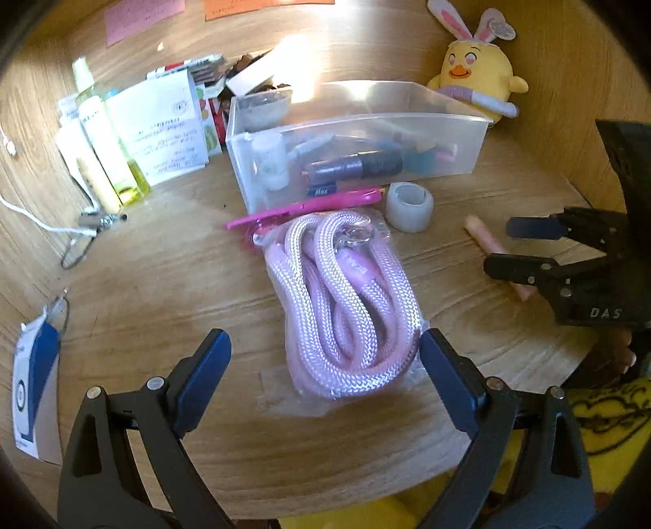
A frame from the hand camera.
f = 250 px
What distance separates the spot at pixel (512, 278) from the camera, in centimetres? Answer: 12.9 cm or so.
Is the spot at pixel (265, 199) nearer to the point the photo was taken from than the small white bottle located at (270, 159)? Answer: No.
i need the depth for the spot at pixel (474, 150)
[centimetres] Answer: 21.7 cm or so.
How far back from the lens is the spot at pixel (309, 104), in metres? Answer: That's 0.277 m.
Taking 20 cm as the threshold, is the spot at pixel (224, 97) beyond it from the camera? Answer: Yes.
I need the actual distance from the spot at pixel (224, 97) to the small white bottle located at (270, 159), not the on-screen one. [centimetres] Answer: Roughly 22.2 cm in a straight line.
